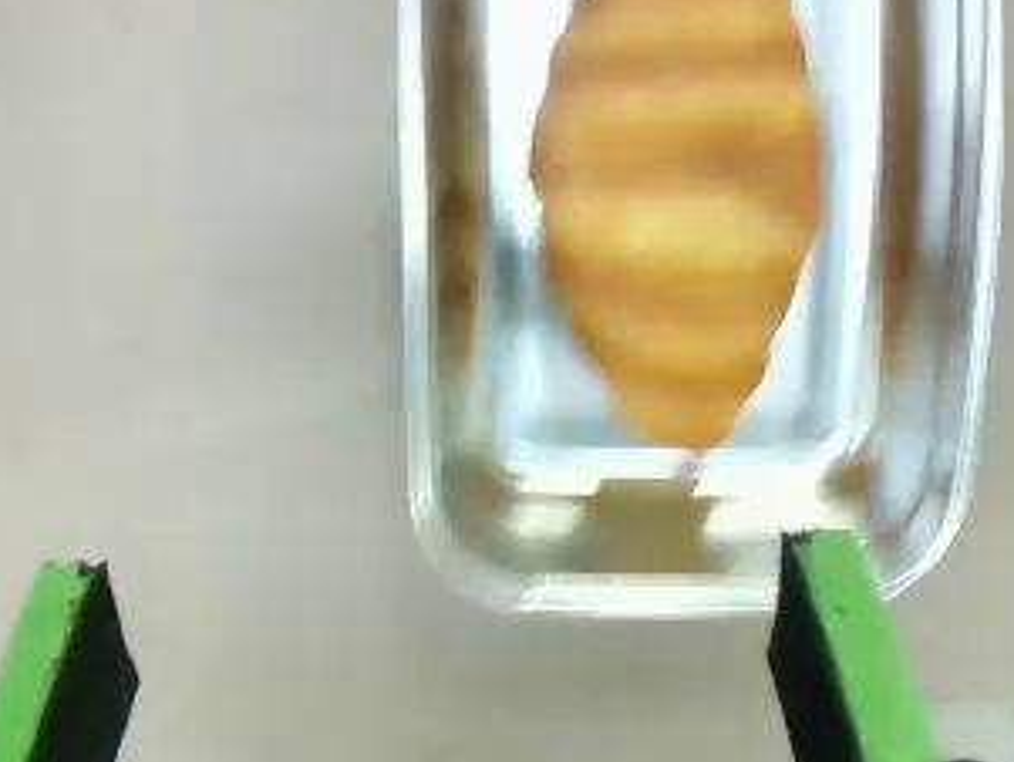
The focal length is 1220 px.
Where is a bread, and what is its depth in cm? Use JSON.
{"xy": [678, 153], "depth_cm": 25.6}
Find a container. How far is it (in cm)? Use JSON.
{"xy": [948, 203], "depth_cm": 26.0}
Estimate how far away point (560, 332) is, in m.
0.316
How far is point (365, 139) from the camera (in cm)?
30.7
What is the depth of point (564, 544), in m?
0.294
